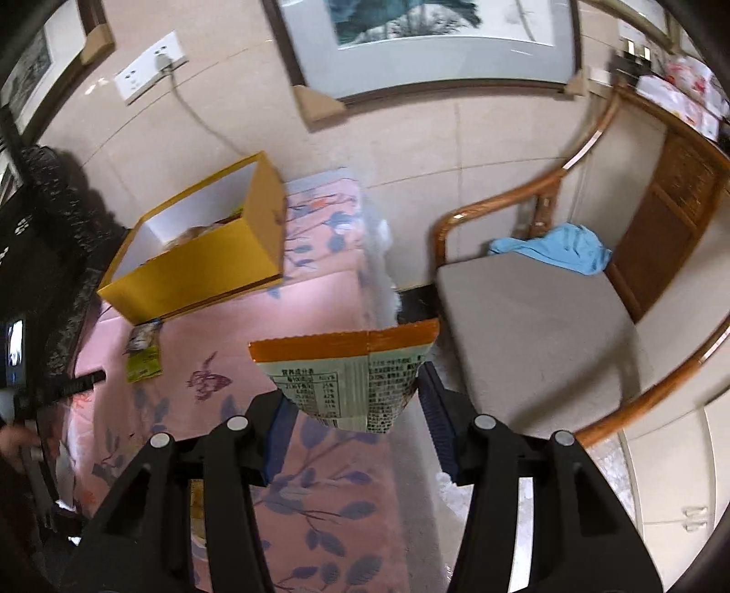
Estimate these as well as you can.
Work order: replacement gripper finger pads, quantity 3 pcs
Q: Quick one: depth of the surface at column 279, row 115? Roughly is fine. Spell it out.
A: four hundred fifty-six millimetres
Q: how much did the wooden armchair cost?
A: I can't tell the chair's price from a photo.
Q: Please identify which of the surface at column 159, row 386 and the snack packet near column 346, row 373 is nearest the camera.
A: the snack packet near column 346, row 373
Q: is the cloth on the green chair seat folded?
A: The chair seat is grey, not green, and the cloth on it looks crumpled.
Q: Guess how far the surface at column 288, row 527 is from the lens. Roughly is fine. Spell it out.
A: one hundred ninety-three millimetres
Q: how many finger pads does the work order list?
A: The work order lists 3 pcs.
Q: Which is the closer of the two, the surface at column 536, row 412 or the surface at column 491, row 365?
A: the surface at column 536, row 412
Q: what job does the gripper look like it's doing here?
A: It looks like it's moving small snack packets, possibly to or from the box on the table.
